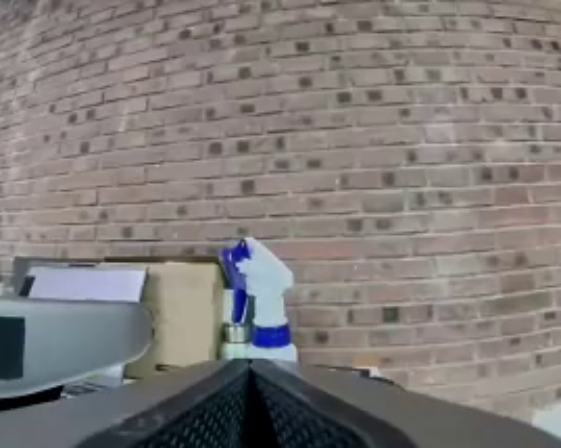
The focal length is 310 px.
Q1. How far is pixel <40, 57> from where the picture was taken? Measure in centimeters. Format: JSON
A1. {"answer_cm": 92.7}

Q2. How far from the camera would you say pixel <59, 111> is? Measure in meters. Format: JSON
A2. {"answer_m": 0.906}

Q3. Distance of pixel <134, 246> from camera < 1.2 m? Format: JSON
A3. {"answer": true}

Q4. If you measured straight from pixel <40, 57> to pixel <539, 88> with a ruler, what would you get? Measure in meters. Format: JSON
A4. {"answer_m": 1.734}

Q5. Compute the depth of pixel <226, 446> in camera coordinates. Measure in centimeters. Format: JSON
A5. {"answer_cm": 9.1}

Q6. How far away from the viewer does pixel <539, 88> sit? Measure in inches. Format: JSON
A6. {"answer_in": 29.3}

